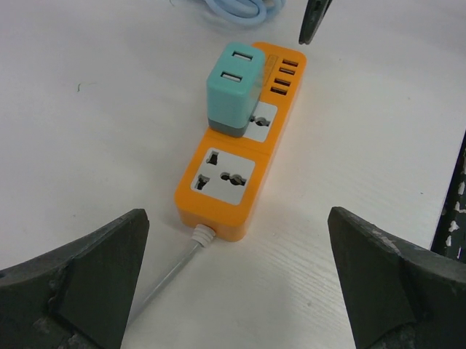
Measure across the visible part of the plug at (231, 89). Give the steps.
True size: about 5.7 cm
Edge pixels: (218, 131), (247, 45)
Apparent size = sqrt((247 - 218)^2 + (131 - 45)^2) = 91 px
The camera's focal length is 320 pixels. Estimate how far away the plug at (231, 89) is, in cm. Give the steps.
Depth = focal length * true size / apparent size = 320 * 5.7 / 91 = 20.0 cm
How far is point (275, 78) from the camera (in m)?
0.243
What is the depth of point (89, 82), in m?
0.275
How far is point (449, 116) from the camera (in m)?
0.267
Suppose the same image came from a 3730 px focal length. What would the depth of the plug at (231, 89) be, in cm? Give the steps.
Depth = focal length * true size / apparent size = 3730 * 5.7 / 91 = 233.6 cm
